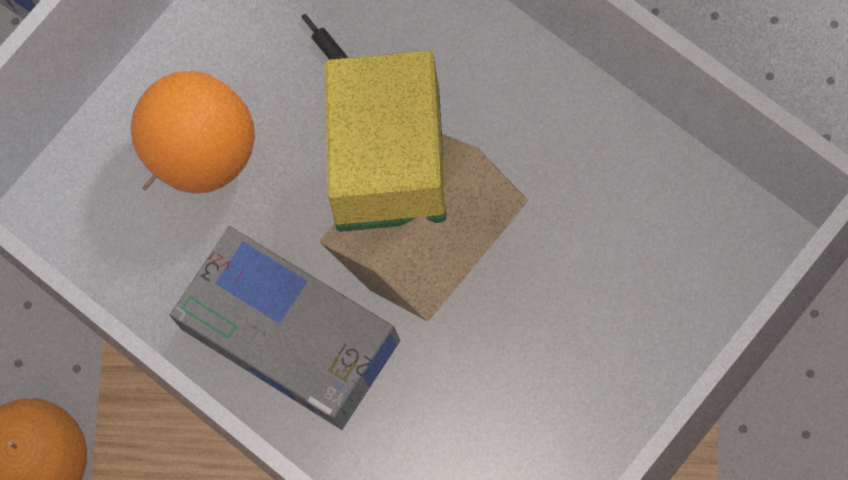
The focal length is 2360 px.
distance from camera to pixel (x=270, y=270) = 4.2 ft
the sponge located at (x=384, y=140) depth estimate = 4.0 ft
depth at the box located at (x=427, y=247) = 4.0 ft
